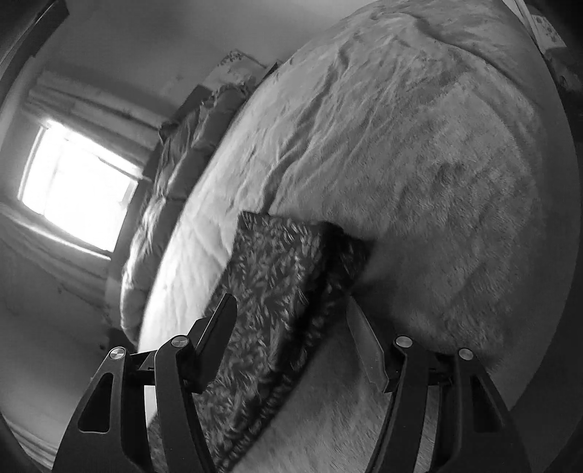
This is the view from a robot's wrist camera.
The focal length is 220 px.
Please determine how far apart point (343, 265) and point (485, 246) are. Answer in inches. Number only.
2.8
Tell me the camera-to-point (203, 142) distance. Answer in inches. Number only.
39.2
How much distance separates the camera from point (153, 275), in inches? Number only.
40.0
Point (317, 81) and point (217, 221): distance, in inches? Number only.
11.1
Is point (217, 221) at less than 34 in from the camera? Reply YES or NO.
YES.
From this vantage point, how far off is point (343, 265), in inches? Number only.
4.6
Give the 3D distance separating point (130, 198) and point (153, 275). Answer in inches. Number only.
38.0
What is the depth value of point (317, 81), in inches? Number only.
11.0
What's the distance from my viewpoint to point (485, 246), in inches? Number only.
2.6
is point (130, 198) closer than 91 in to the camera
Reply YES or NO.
YES.
